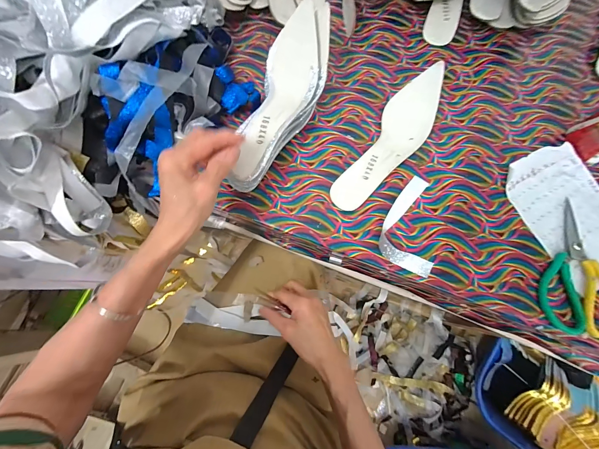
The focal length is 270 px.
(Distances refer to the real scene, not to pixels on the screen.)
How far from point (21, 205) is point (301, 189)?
39.1 centimetres

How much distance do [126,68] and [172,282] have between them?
0.867 meters

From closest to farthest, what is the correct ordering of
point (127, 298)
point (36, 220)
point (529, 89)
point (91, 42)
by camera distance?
point (127, 298) < point (91, 42) < point (36, 220) < point (529, 89)

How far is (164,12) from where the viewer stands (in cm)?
37.5

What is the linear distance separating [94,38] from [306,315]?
1.486 feet

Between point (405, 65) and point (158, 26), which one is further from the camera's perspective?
point (405, 65)

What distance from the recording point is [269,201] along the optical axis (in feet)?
1.332

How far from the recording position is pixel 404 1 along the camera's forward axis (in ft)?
1.669

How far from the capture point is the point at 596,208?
405 mm

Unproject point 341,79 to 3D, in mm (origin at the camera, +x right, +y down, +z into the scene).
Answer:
(74, -253, 464)

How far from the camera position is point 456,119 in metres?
0.443

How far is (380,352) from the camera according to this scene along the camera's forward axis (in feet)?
3.194

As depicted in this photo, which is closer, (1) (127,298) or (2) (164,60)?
(1) (127,298)

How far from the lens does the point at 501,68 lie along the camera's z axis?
0.468 m

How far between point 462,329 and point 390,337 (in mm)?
316

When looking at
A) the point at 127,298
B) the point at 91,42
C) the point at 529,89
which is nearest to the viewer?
the point at 127,298

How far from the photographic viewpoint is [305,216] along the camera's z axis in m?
0.400

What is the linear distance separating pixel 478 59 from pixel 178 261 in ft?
3.566

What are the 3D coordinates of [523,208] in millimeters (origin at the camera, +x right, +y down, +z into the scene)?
(344, -25, 409)

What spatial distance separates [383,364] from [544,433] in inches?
20.19

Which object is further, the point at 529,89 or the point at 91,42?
the point at 529,89

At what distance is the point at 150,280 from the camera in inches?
11.51

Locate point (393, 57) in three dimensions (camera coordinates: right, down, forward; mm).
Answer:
(168, -298, 474)
